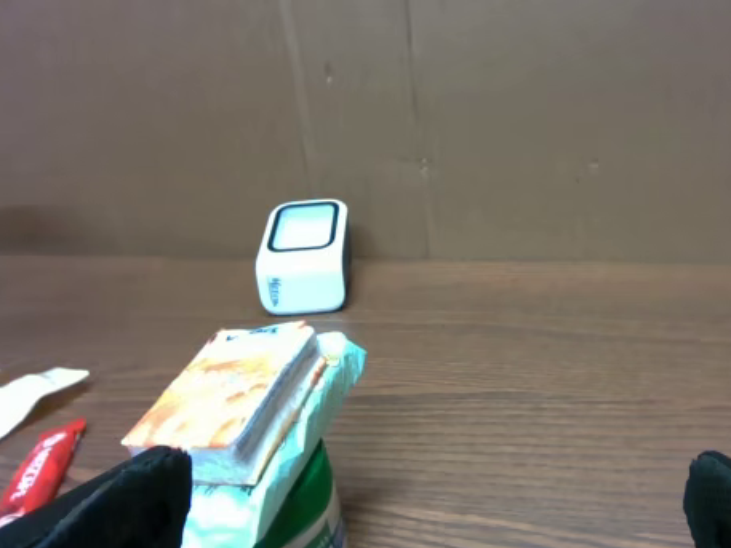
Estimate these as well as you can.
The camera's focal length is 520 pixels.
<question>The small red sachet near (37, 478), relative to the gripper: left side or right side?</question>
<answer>left</answer>
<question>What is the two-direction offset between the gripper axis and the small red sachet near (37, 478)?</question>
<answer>268 millimeters to the left, 186 millimeters down</answer>
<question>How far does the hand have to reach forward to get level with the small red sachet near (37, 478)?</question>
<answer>183 millimeters</answer>
